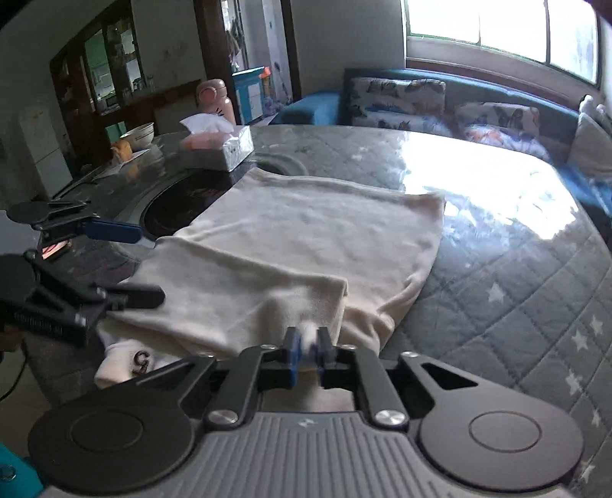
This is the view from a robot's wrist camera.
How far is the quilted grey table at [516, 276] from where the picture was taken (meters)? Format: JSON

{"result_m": 0.224}

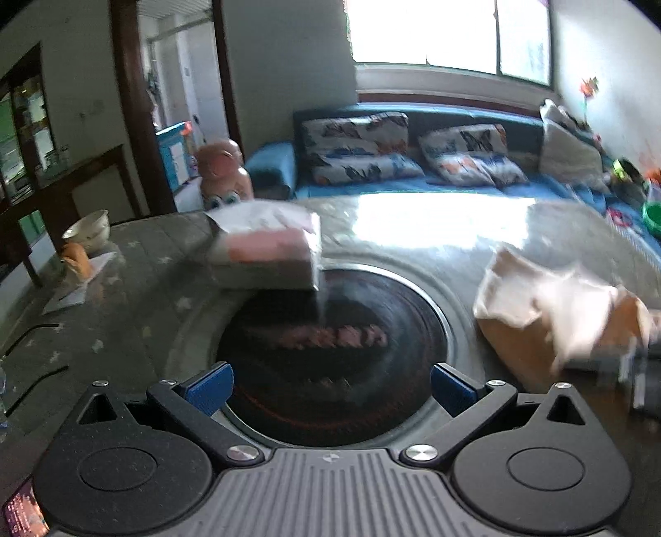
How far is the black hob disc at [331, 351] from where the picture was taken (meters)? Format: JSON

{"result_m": 0.283}

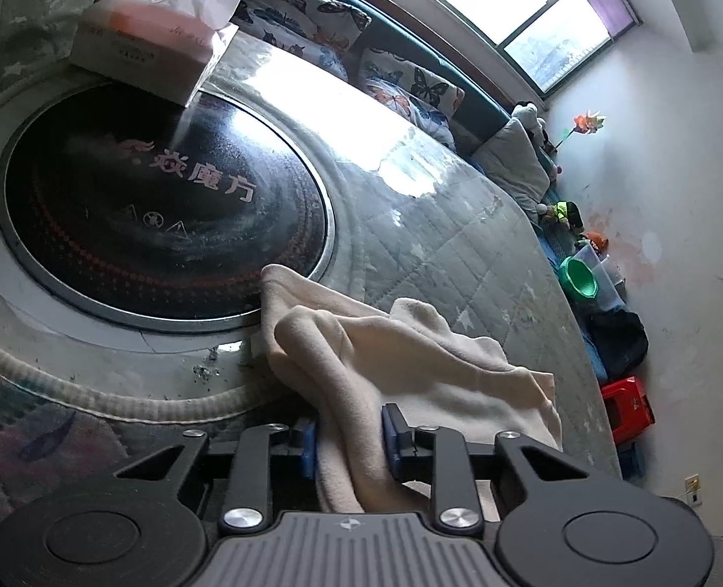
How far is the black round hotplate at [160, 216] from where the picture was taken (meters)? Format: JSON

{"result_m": 0.184}

